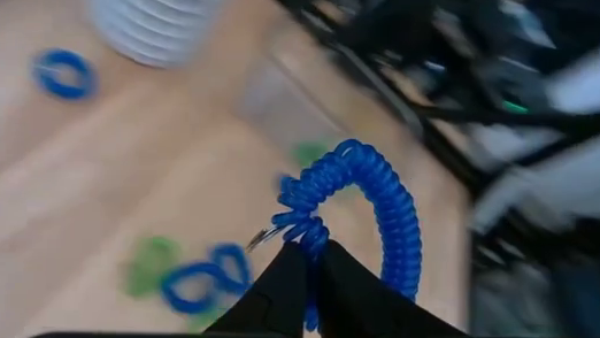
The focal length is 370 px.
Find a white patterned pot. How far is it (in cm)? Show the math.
Pixel: (152, 12)
Edges: (92, 22), (213, 22)
Size in the image = 213 - 92 = 121 px
Actual size ≈ 13.2 cm
Depth = focal length × actual size / size in the image = 370 × 13.2 / 121 = 40.4 cm
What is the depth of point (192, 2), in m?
0.378
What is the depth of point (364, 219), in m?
0.546
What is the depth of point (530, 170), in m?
0.706
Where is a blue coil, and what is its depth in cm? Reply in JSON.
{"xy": [351, 166], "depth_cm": 10.5}
